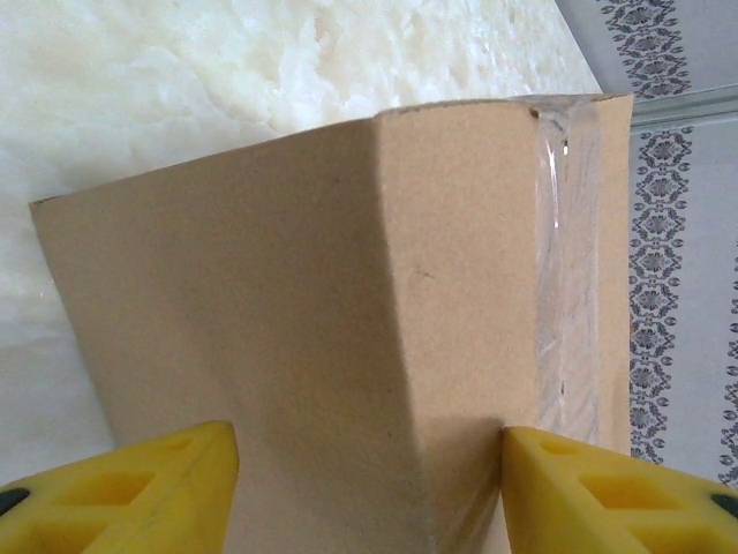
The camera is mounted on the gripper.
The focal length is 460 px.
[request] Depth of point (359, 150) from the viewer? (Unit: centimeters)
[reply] Its depth is about 6.0 centimeters.
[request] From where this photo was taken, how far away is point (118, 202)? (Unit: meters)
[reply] The depth is 0.113 meters.
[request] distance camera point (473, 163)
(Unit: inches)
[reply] Point (473, 163) sits about 3.0 inches away.
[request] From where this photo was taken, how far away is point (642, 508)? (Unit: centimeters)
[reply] The camera is 6.7 centimeters from point (642, 508).
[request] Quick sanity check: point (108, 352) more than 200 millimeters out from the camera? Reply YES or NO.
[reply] NO.
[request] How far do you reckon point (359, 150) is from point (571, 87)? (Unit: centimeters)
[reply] Roughly 63.1 centimeters.
